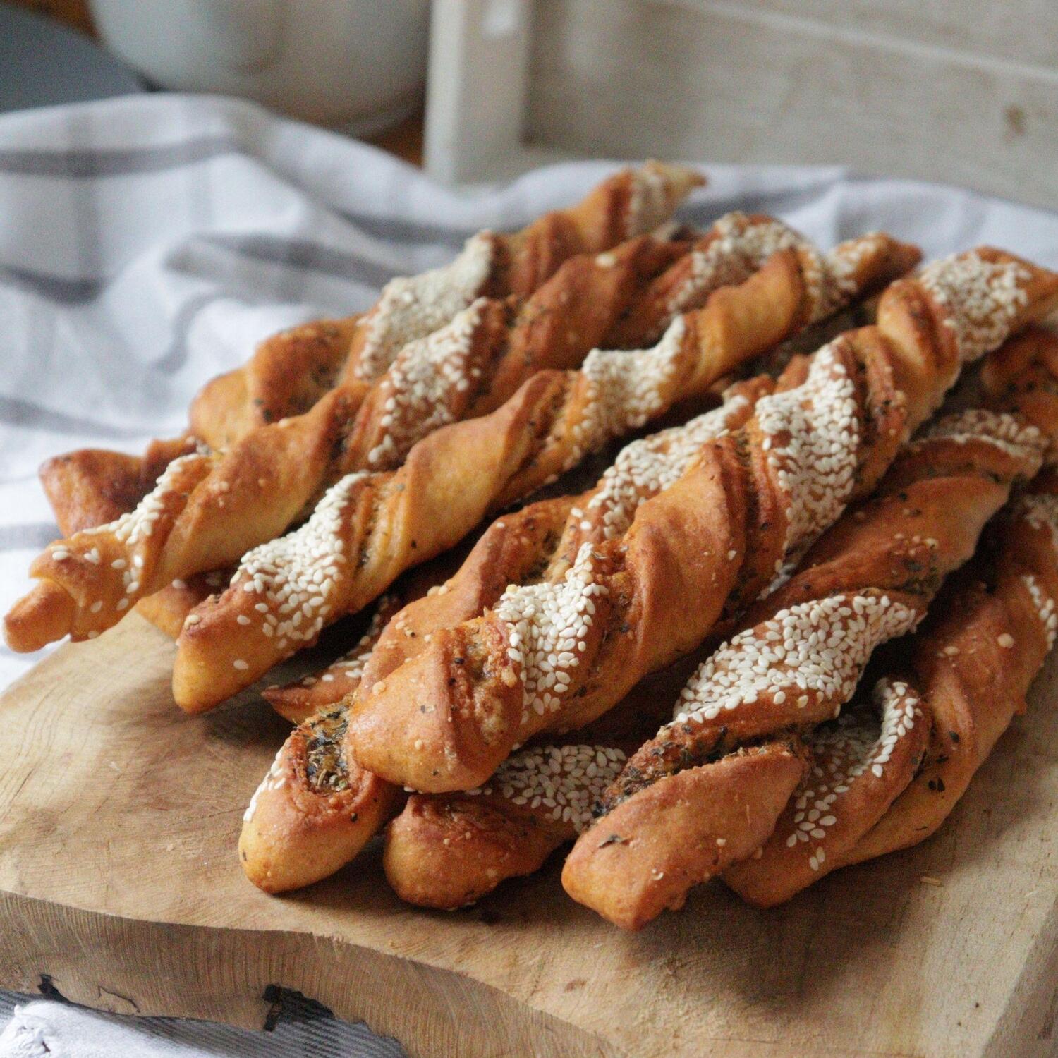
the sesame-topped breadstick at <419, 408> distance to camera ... 409 millimetres
